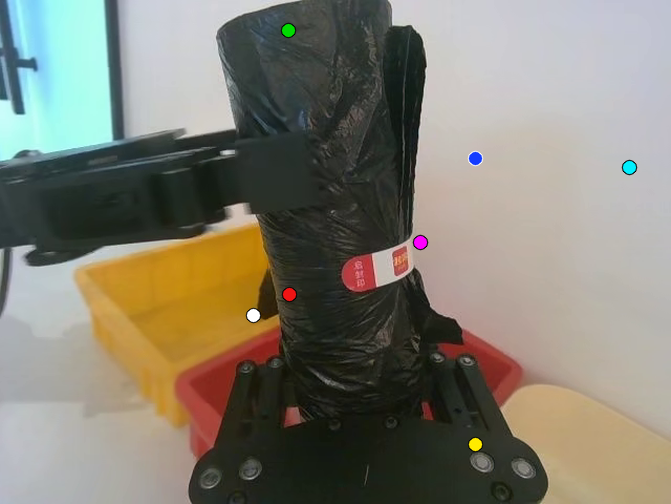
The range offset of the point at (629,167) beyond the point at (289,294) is 5.3 inches.
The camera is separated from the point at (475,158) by 13.5 inches.
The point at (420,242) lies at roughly 16.2 inches from the camera.
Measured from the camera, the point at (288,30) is 3.8 inches away.
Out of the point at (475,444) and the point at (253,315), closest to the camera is the point at (475,444).
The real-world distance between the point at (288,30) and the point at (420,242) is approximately 13.1 inches.
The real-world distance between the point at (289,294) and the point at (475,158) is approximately 10.6 inches.
